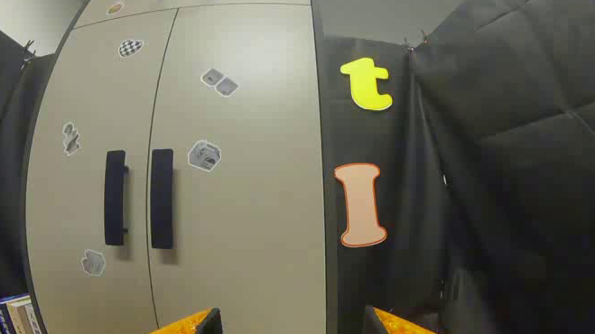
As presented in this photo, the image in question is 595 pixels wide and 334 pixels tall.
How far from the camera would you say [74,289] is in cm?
31.6

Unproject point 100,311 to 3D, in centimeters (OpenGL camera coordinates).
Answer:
(-30.5, -24.4, -31.4)

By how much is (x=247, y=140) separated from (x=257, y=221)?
0.13m

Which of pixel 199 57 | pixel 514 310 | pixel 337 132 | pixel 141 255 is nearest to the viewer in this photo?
pixel 141 255

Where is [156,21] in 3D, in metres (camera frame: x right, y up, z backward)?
(-0.258, 0.316, -0.431)

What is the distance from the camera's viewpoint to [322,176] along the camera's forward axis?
39.5cm

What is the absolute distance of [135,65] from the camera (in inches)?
15.98

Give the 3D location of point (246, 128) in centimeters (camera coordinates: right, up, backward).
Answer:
(-7.2, 6.2, -39.9)

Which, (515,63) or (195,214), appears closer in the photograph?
(195,214)

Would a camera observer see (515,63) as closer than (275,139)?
No

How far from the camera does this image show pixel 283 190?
386 mm

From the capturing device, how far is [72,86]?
0.39 metres

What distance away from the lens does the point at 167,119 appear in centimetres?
39.1

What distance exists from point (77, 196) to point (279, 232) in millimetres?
321

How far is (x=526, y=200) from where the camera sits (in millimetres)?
562

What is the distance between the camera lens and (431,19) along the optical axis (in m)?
1.25

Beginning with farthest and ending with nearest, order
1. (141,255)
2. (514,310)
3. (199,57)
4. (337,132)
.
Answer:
(337,132) > (514,310) > (199,57) > (141,255)

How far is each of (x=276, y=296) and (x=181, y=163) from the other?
24.7 centimetres

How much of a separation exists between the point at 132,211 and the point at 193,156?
0.13 metres

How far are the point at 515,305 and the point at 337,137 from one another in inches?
34.06

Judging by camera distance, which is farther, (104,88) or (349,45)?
(349,45)

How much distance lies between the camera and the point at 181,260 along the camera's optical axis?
1.152ft

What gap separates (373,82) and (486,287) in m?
0.96
